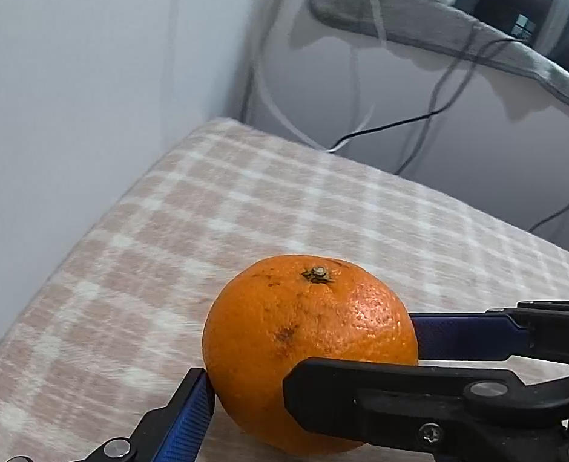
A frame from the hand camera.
| estimated 3D distance, pixel (539, 199) to pixel (402, 355) | 54.5 centimetres |
| measured depth of pixel (539, 199) | 49.1 centimetres |
| lens-to-pixel (370, 63) distance | 44.8 centimetres |
| depth to pixel (272, 432) | 9.3 centimetres |
| pixel (308, 65) / pixel (487, 337) distance | 43.8 centimetres |
